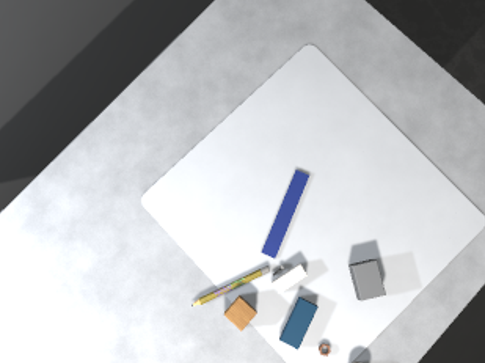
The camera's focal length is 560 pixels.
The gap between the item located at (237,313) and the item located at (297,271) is 4 cm.
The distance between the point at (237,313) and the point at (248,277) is 6 cm.
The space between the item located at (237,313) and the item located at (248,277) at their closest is 1 cm.
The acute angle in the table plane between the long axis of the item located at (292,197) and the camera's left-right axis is 67°.
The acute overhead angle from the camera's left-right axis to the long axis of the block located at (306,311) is 63°.
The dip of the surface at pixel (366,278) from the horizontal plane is 1°.
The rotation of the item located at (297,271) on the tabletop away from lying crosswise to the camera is 33°.
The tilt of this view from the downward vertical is 6°.
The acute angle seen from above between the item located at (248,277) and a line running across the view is 25°.
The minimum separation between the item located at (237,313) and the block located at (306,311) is 5 cm.
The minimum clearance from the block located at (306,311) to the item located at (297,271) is 2 cm.
